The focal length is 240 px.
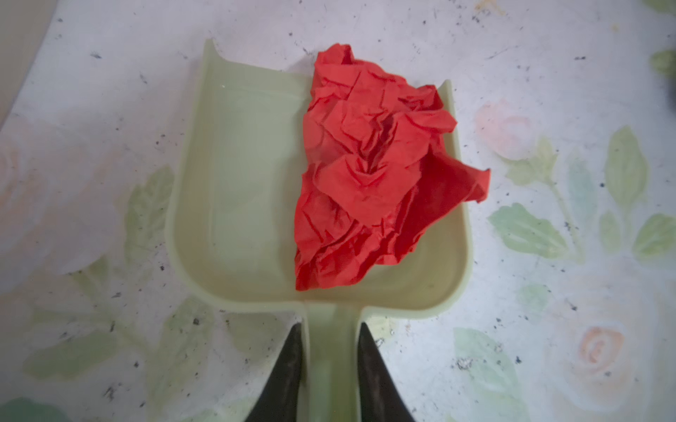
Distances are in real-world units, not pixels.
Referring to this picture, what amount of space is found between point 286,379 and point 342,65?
5.20 inches

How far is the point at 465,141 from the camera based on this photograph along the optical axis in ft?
0.50

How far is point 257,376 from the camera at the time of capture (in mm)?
129

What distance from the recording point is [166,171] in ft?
0.45

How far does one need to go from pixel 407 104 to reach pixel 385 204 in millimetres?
55

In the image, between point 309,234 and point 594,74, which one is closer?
point 309,234

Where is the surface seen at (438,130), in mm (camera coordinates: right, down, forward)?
(52, -32, 113)

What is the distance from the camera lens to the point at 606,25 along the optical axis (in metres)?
0.17

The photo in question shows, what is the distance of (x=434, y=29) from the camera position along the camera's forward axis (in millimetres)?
160

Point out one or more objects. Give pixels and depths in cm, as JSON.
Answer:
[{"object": "pale green dustpan", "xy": [238, 183], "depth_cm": 13.1}]

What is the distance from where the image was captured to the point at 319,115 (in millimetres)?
124

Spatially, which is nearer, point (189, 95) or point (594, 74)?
point (189, 95)

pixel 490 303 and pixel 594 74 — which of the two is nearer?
pixel 490 303

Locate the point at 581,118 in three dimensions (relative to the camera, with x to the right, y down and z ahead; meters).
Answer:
(0.171, -0.054, 0.161)

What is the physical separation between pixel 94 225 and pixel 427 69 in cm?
21.8

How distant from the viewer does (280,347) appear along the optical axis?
0.13 meters

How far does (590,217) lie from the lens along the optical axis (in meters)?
0.15

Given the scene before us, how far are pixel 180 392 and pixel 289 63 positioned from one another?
18.6 cm
